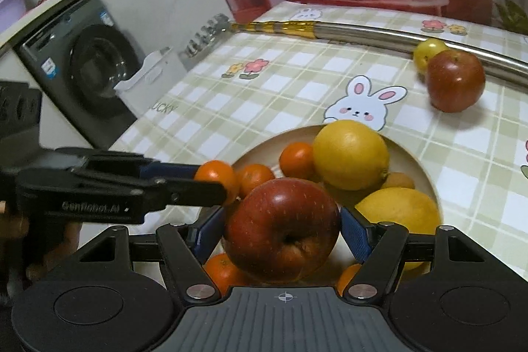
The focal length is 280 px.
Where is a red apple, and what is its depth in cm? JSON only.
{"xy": [281, 233], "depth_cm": 12.2}
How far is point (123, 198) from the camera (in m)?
0.129
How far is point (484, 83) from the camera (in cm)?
21.2
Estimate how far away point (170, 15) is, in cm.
124.0
